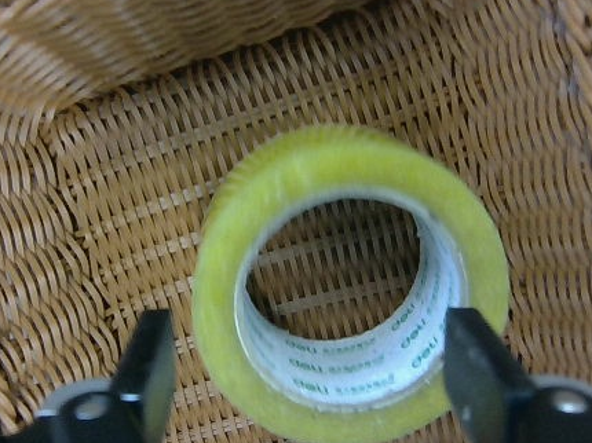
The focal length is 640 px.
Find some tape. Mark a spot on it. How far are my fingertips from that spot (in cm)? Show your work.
Where the fingertips would meet: pixel (311, 337), depth ≈ 15.9 cm
Tape: pixel (361, 390), depth ≈ 24.2 cm
Forward = object depth - fingertip depth = 24.2 - 15.9 = 8.3 cm
Right of the fingertips ≈ 2.5 cm
Down from the fingertips ≈ 4.0 cm
Straight-line distance = sqrt(forward^2 + right^2 + down^2) = sqrt(8.3^2 + 2.5^2 + 4.0^2) = 9.5 cm
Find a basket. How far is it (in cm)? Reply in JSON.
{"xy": [65, 107], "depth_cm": 26.9}
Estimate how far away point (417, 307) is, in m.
0.264
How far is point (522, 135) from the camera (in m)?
0.253
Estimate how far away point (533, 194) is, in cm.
25.7
